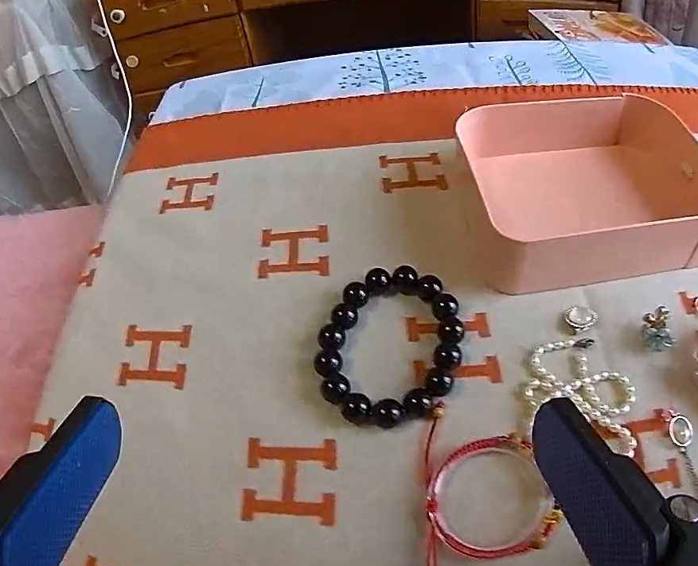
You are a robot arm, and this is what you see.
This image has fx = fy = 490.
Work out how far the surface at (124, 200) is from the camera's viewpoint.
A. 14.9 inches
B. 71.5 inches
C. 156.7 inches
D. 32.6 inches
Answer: A
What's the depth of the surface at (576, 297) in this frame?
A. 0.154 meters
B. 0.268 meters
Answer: B
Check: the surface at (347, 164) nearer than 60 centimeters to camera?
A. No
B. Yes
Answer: B
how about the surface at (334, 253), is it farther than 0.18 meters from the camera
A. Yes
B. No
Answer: A
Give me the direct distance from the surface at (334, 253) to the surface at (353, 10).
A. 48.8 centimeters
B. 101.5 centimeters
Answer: B
